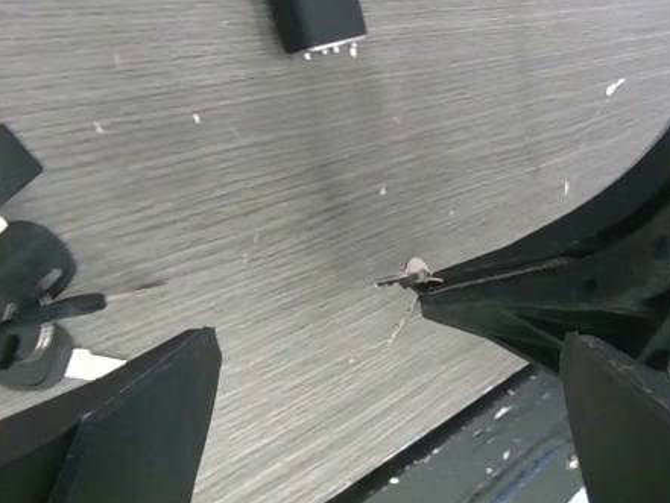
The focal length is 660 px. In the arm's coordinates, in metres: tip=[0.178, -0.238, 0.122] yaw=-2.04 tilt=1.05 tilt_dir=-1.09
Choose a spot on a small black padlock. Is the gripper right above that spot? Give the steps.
Small black padlock: pixel (315, 2)
Spot straight below the gripper: (157, 297)
Gap right in the image ≈ 0.053 m
Gap up in the image ≈ 0.106 m
Image right, in the arm's axes = (cos(yaw), sin(yaw)) = (cos(-2.04), sin(-2.04)) = (-0.452, -0.892)
Image up, in the arm's axes = (-sin(yaw), cos(yaw)) = (0.892, -0.452)
Move = gap right * image right + gap up * image up = 0.053 * (-0.452, -0.892) + 0.106 * (0.892, -0.452) = (0.071, -0.095) m
New position = tip + move = (0.178, -0.238) + (0.071, -0.095) = (0.249, -0.333) m
Distance to move = sqrt(0.071^2 + (-0.095)^2) = 0.119 m
Lined up (within 0.02 m)? 0.119 >= 0.02, so no
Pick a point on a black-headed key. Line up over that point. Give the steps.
Black-headed key: pixel (26, 268)
Spot straight below the gripper: (157, 297)
Gap right in the image ≈ -0.046 m
Gap up in the image ≈ 0.014 m
Image right, in the arm's axes = (cos(yaw), sin(yaw)) = (cos(-2.04), sin(-2.04)) = (-0.452, -0.892)
Image up, in the arm's axes = (-sin(yaw), cos(yaw)) = (0.892, -0.452)
Move = gap right * image right + gap up * image up = -0.046 * (-0.452, -0.892) + 0.014 * (0.892, -0.452) = (0.033, 0.035) m
New position = tip + move = (0.178, -0.238) + (0.033, 0.035) = (0.211, -0.203) m
Distance to move = sqrt(0.033^2 + 0.035^2) = 0.048 m
Already lined up (within 0.02 m)? 0.048 >= 0.02, so no
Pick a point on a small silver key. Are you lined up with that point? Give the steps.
Small silver key: pixel (409, 274)
Spot straight below the gripper: (157, 297)
Gap right in the image ≈ 0.083 m
Gap up in the image ≈ 0.005 m
Image right, in the arm's axes = (cos(yaw), sin(yaw)) = (cos(-2.04), sin(-2.04)) = (-0.452, -0.892)
Image up, in the arm's axes = (-sin(yaw), cos(yaw)) = (0.892, -0.452)
Move = gap right * image right + gap up * image up = 0.083 * (-0.452, -0.892) + 0.005 * (0.892, -0.452) = (-0.033, -0.076) m
New position = tip + move = (0.178, -0.238) + (-0.033, -0.076) = (0.145, -0.314) m
Distance to move = sqrt((-0.033)^2 + (-0.076)^2) = 0.083 m
Lined up (within 0.02 m)? 0.083 >= 0.02, so no
